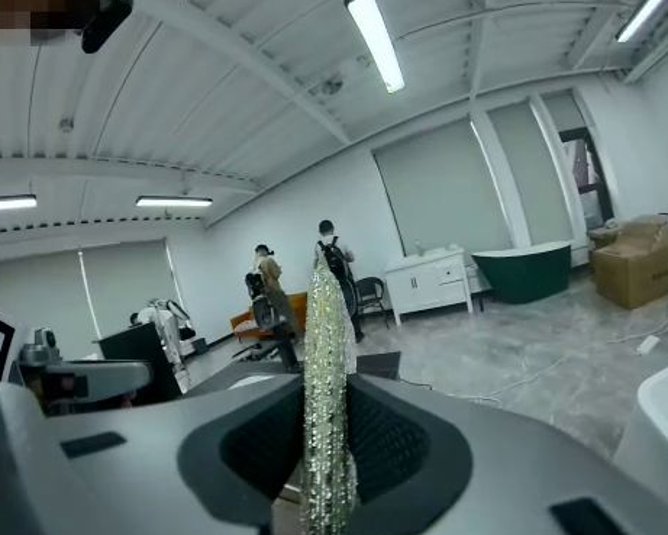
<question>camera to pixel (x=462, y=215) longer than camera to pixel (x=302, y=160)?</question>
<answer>No.</answer>
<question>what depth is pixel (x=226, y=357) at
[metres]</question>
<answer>3.27</answer>
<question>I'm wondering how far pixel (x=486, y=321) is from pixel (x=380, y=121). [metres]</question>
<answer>3.02</answer>
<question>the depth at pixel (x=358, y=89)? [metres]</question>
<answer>2.12</answer>
